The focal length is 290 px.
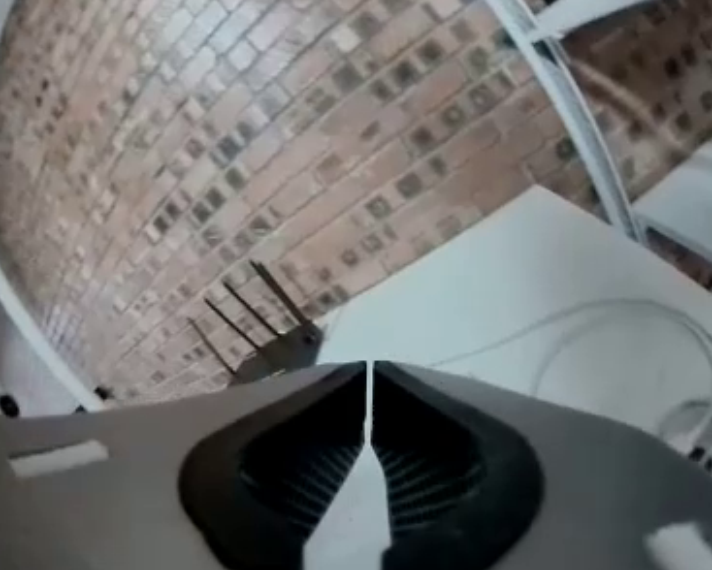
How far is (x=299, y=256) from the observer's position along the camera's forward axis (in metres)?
0.677

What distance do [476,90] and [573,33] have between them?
0.231 metres

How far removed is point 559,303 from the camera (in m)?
0.291

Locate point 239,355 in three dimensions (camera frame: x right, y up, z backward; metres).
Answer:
(-0.361, -0.229, -0.904)

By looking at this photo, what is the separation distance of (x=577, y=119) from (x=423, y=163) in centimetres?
29.6

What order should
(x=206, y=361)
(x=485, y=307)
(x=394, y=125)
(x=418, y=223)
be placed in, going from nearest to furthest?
(x=485, y=307) < (x=394, y=125) < (x=418, y=223) < (x=206, y=361)

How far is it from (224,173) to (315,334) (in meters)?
0.409

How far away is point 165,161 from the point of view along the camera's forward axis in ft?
1.997

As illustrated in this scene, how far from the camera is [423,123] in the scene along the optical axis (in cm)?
47.7

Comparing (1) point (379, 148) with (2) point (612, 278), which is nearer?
(2) point (612, 278)

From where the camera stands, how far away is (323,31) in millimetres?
413

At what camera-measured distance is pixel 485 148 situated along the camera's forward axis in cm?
48.1

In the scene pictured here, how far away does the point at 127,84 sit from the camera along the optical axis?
1.689 feet

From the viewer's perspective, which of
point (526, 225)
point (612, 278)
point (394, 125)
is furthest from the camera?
point (394, 125)

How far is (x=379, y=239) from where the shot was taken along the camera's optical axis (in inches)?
24.36

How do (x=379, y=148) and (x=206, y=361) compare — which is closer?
(x=379, y=148)

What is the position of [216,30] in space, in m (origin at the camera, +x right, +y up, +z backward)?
(-0.305, 0.507, -0.430)

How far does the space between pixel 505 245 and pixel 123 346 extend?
4.598 ft

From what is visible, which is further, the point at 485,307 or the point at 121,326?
the point at 121,326

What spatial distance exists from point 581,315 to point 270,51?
2.169 feet

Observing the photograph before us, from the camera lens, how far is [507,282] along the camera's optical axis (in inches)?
14.93

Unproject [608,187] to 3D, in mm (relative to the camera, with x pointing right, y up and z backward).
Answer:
(474, 162, -416)

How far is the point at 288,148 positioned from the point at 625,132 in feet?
2.324
